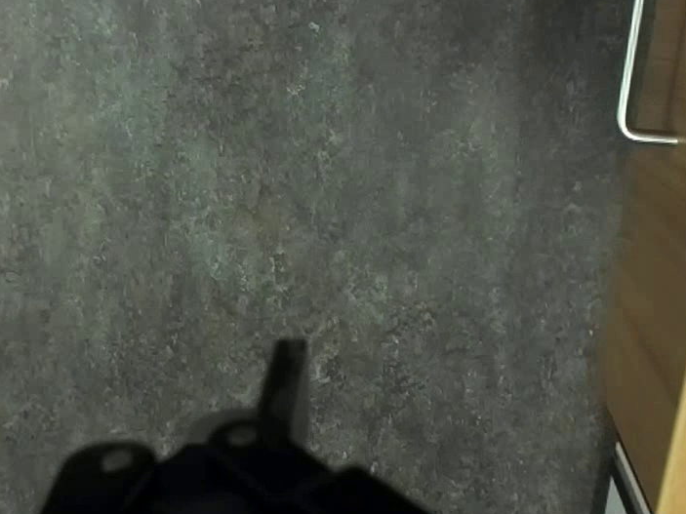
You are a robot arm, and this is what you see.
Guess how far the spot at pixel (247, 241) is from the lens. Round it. around 1.30 m
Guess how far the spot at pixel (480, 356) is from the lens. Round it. around 1.30 m
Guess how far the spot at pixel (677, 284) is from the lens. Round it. around 0.34 m
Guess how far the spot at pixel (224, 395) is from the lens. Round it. around 1.40 m
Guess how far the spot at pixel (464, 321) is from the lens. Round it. around 1.28 m
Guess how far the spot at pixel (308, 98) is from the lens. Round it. around 1.20 m
